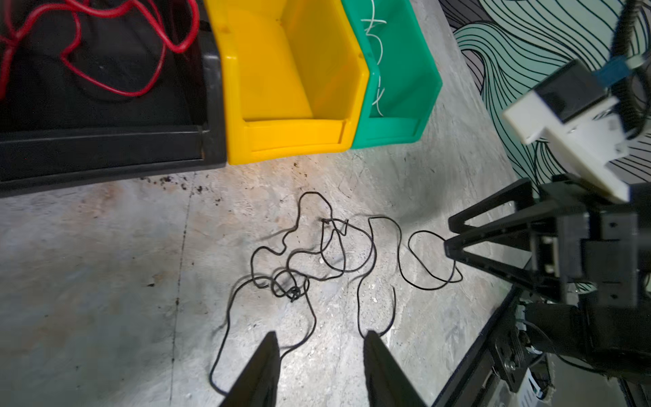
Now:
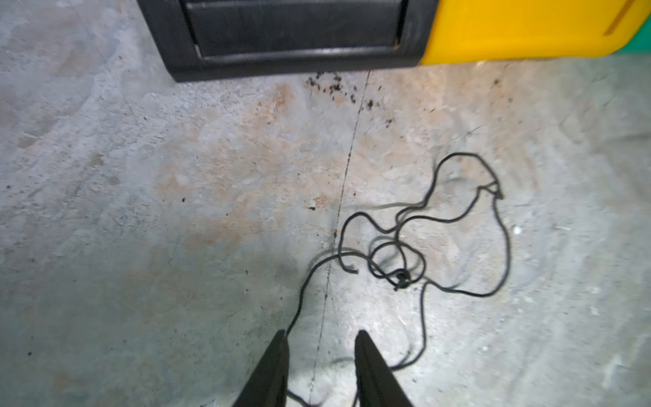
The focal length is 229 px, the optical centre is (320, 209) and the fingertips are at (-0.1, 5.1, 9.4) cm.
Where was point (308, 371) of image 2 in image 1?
out of view
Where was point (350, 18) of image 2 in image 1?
[159, 145]
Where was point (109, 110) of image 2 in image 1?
out of view
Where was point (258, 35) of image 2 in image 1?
[70, 160]
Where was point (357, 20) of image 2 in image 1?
[166, 146]
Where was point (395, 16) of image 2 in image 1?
[197, 141]
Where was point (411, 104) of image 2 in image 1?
[234, 185]
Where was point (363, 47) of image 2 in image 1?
[176, 160]
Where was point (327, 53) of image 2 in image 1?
[144, 166]
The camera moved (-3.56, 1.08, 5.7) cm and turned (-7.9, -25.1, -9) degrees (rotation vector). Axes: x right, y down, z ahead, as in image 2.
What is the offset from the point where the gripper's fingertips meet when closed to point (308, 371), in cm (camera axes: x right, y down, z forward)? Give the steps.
In image 1: out of view, so can't triangulate
Estimated depth ≈ 12.5 cm
Right of the camera ≈ -0.7 cm
Down from the camera ≈ 8.3 cm
Offset = (right, down, depth) - fingertips = (-0.7, 8.3, 12.5) - (-0.1, 5.1, 9.4) = (-0.6, 3.2, 3.1) cm
Would closing now pinch that exact spot? no
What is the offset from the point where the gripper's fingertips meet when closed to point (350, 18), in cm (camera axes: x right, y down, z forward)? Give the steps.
In image 1: (159, 145)
Lens distortion: small
Without the rotation = (159, 145) rotated by (7.9, 25.1, 9) degrees = (287, 109)
Shift in y = 109 - 18 = 91 px
Pixels from centre = 109 - 209 = -100 px
Depth = (focal length · move down - pixels from centre · move ahead) / shift = (229 · 1.08 - (-100) · 5.7) / 91 = (247.32 - (-570)) / 91 = 817.32 / 91 = 9.0 cm
Right of the camera ≈ 1.2 cm
Down from the camera ≈ -7.0 cm
Offset = (right, down, depth) - fingertips = (1.2, -7.0, 9.0) - (-0.1, 5.1, 9.4) = (1.3, -12.1, -0.4) cm
Would closing now pinch that exact spot? no
